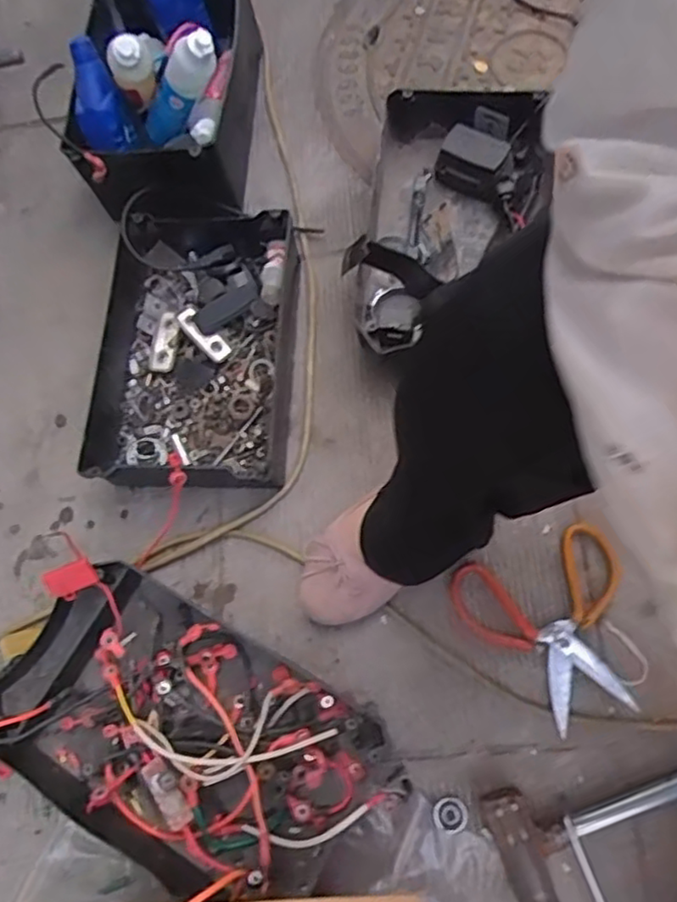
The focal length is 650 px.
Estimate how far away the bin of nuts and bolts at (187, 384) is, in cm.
79.7
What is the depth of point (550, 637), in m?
0.67
